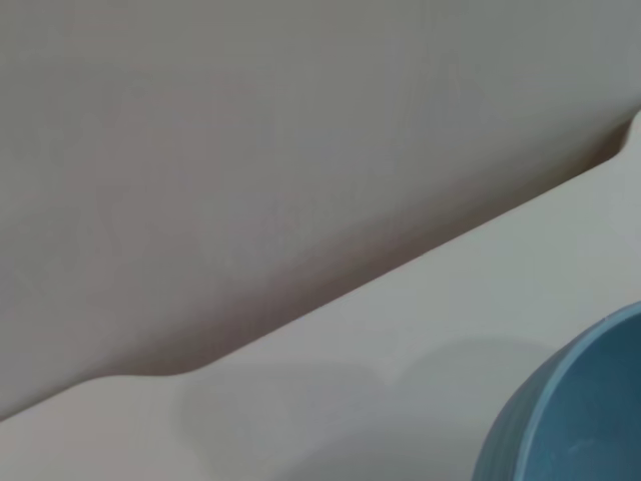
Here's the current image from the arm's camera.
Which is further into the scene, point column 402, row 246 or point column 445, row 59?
Probably point column 402, row 246.
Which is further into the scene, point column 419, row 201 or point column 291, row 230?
Probably point column 419, row 201.
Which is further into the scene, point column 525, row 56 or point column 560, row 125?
Probably point column 560, row 125.
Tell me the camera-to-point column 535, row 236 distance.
Approximately 37.1 centimeters.
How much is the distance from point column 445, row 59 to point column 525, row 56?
roughly 6.2 centimeters
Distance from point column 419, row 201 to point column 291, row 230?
They're about 9.4 centimeters apart.
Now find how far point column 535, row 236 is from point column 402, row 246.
That's roughly 8.3 centimeters.
